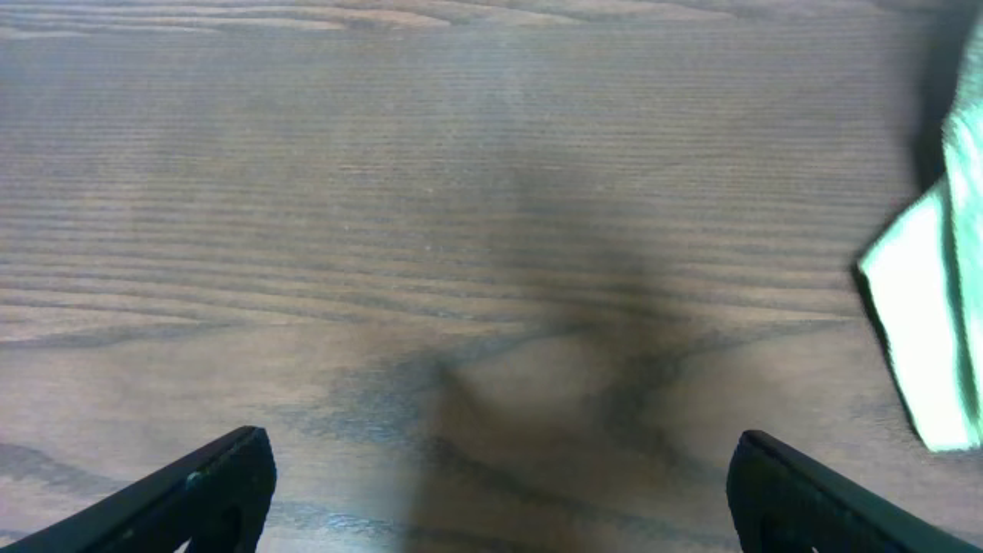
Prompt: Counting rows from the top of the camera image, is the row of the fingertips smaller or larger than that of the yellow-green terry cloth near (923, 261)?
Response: larger

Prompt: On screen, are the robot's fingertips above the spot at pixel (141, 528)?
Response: yes

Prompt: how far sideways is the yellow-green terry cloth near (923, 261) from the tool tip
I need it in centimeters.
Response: right by 18.2 cm

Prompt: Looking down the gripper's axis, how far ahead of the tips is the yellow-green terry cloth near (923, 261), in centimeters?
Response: 12.0 cm

